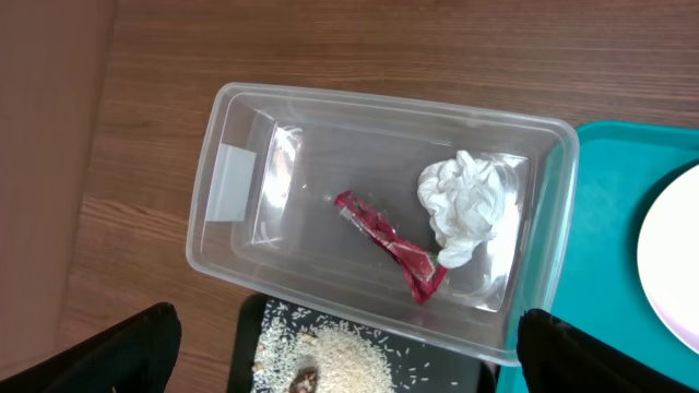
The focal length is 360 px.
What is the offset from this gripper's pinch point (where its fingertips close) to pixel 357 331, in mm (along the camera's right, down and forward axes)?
(8, 115, 300)

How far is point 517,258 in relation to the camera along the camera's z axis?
0.348 m

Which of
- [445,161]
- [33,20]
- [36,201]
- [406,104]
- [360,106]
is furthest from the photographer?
[36,201]

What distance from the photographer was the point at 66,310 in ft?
1.764

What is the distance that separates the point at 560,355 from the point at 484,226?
0.241 m

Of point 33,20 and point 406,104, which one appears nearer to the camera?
point 406,104

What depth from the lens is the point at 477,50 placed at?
37.7cm

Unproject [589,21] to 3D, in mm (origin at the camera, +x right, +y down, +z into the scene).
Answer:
(235, -174, 346)

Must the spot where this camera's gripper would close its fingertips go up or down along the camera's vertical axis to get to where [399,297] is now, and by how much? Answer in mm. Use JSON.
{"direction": "down", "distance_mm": 73}

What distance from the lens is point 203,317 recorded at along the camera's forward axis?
0.463 metres

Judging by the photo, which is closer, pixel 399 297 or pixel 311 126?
pixel 399 297

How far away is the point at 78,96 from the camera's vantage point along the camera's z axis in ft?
1.684

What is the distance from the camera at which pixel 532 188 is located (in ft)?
1.124

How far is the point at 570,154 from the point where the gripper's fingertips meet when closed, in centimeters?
23.2

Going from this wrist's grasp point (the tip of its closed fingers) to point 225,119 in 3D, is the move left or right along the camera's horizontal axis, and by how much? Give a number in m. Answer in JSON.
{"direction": "left", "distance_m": 0.124}

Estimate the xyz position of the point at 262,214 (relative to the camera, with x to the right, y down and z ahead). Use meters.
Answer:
(-0.107, 0.020, 0.432)

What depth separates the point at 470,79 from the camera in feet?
1.240

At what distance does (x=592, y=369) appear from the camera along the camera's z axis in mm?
68

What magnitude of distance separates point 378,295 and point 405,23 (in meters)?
0.307

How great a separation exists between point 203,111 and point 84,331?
0.376 metres

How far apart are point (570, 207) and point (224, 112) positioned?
312mm

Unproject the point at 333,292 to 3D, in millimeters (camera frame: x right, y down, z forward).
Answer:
(-19, 103, 387)

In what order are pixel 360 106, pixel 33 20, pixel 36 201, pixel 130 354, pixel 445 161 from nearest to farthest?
pixel 130 354
pixel 360 106
pixel 445 161
pixel 33 20
pixel 36 201

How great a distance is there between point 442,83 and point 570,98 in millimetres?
126

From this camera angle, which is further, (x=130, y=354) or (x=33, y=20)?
(x=33, y=20)

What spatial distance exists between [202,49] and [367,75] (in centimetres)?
24.5

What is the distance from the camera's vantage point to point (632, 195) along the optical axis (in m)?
0.324
